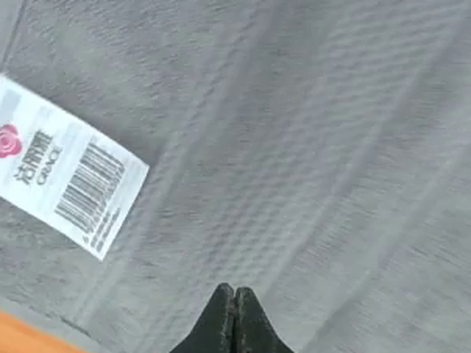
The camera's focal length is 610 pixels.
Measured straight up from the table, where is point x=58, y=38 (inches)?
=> 0.0
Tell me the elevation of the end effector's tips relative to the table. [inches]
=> 1.6
